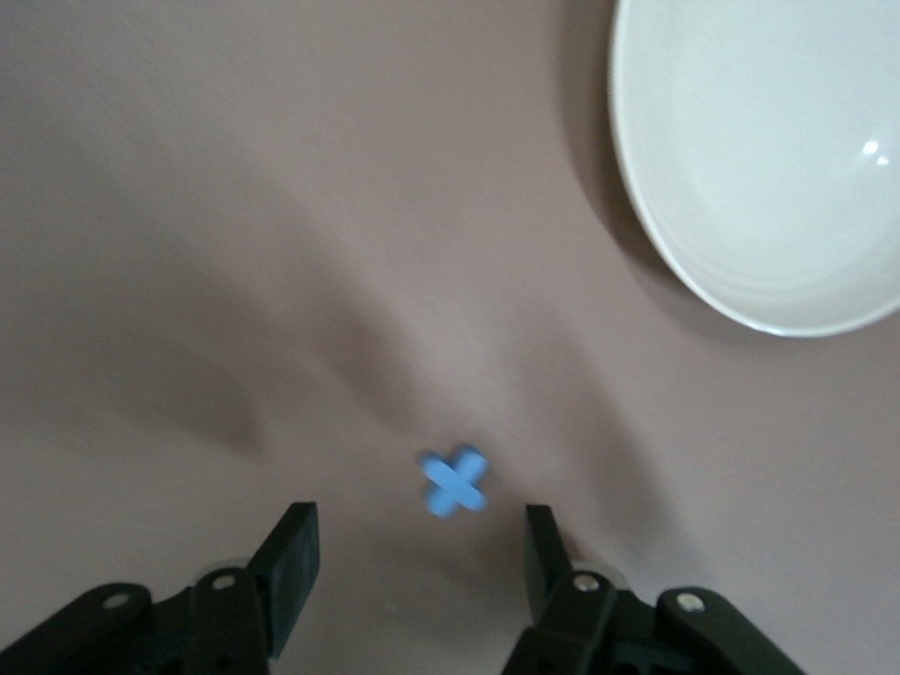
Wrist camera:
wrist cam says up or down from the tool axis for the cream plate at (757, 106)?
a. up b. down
a
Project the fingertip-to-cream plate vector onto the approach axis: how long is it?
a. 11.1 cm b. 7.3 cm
b
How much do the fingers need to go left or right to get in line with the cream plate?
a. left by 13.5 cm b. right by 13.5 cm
b
